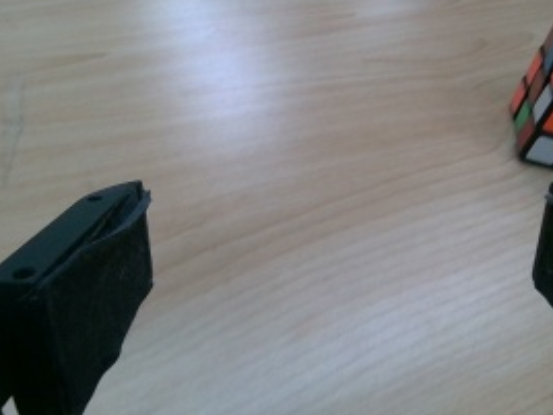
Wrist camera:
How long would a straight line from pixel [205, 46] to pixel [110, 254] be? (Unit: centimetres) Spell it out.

Twenty-three centimetres

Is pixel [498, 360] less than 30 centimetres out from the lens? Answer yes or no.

Yes

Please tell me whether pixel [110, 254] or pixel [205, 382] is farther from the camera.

Pixel [205, 382]

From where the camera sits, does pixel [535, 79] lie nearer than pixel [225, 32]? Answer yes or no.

Yes

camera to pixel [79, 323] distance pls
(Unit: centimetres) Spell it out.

Seven centimetres

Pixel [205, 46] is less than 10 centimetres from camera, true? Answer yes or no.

No

